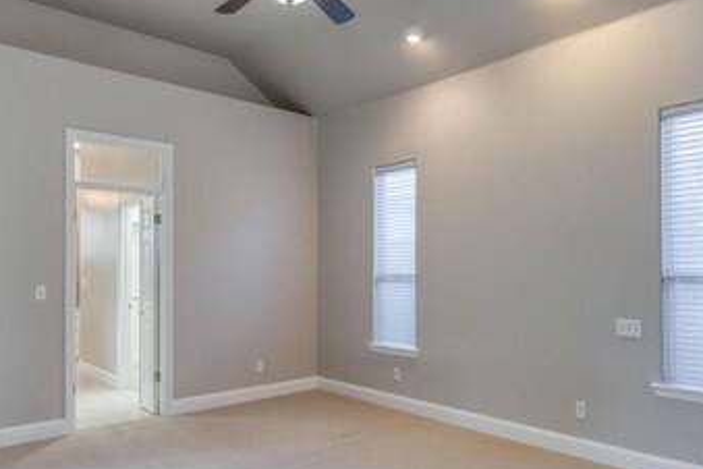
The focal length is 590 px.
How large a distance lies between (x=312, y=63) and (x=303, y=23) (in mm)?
535

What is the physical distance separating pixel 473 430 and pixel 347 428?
1.09 m

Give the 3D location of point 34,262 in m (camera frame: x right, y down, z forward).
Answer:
(-2.57, 0.23, 4.65)

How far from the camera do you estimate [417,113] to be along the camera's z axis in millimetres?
5738

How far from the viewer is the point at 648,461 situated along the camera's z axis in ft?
13.1

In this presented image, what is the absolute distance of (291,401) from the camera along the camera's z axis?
19.6 feet

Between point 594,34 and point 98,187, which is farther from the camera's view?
point 98,187

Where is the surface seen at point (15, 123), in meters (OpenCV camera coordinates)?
(-2.67, -0.87, 4.63)

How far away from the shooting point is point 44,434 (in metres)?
4.60

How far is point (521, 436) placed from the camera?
470cm

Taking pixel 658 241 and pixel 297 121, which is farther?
pixel 297 121

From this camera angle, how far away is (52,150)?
4.82 metres

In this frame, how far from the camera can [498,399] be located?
4898mm

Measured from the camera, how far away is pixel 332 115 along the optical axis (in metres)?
6.63

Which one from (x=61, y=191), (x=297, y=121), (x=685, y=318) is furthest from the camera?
(x=297, y=121)

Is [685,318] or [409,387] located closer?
[685,318]

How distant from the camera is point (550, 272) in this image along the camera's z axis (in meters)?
4.63

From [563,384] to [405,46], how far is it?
3.10 m

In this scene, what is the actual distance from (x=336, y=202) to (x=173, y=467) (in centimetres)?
341

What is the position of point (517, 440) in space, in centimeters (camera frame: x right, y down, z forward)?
(133, 168, 471)

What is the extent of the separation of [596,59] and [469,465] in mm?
3074

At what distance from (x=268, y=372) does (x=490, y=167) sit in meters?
3.12

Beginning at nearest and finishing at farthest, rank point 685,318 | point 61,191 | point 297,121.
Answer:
point 685,318, point 61,191, point 297,121
